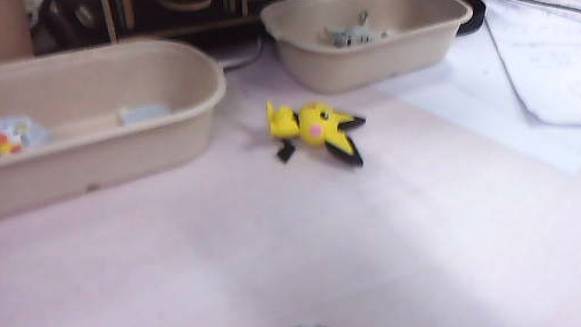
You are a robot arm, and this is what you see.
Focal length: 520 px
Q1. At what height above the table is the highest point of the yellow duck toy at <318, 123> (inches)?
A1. 1.0 inches

